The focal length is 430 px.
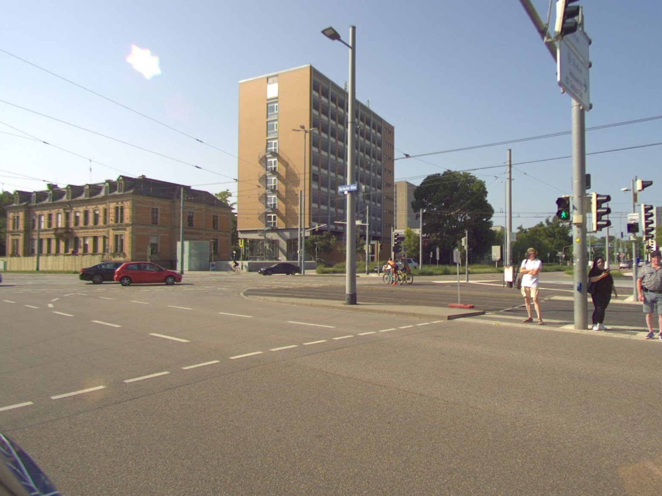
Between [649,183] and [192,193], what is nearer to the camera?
[649,183]

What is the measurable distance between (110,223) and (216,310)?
60.7 metres

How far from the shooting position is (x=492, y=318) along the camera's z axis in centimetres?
1101

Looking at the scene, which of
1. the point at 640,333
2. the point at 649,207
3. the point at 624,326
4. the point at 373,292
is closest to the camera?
the point at 640,333

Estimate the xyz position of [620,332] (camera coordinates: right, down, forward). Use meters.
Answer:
(6.21, 1.76, 8.83)

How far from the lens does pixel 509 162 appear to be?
23826 mm

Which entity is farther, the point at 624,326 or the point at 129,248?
the point at 129,248

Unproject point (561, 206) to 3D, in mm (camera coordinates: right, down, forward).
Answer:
(5318, -917, 9546)

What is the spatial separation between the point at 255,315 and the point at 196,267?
53018 millimetres

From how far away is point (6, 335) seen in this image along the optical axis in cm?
873

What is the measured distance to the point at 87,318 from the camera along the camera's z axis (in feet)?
36.0

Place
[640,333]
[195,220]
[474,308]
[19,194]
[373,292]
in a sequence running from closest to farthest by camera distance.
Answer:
[640,333] → [474,308] → [373,292] → [195,220] → [19,194]

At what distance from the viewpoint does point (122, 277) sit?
1048 inches

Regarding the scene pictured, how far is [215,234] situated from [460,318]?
70.5 meters

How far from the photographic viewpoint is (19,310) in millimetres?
13338

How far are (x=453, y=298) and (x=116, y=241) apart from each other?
6018 cm

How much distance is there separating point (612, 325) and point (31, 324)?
13.6 metres

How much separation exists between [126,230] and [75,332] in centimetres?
6050

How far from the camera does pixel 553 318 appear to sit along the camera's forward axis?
1128 cm

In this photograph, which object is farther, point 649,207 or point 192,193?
point 192,193

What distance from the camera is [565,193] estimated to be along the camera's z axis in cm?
967

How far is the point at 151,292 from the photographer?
73.6ft

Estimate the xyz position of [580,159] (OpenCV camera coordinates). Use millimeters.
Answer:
(5611, -1933, 9257)
